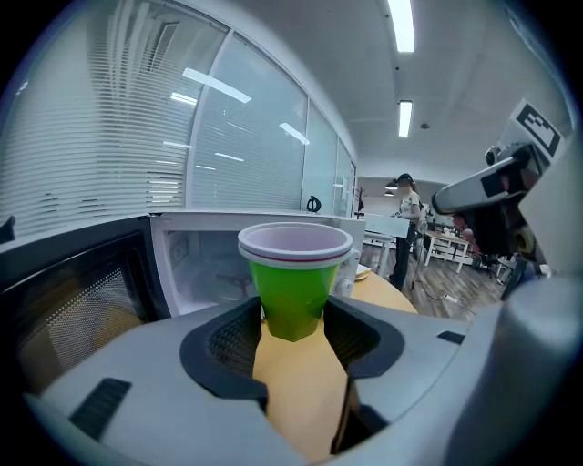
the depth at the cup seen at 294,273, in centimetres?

That's 6.9 cm.

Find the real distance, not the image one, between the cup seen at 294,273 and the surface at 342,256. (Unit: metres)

Estimated: 0.029 m.

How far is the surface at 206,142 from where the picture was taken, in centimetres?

That's 65.1 cm.

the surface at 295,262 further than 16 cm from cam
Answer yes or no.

no

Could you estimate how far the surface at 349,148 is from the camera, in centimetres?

About 307.7 cm.

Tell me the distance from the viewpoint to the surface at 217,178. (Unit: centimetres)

About 76.8 cm from the camera.

